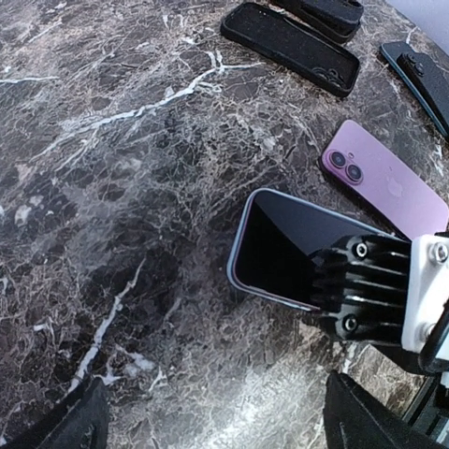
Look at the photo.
Prompt: Taking x to grow rightward, would the offset dx = x_centre - x_object for the purple phone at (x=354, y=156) be negative or positive?
Response: Negative

Prompt: If a tag for the gripper must sit beside it facing the purple phone, should it go on the gripper's right or left side?
Response: Right

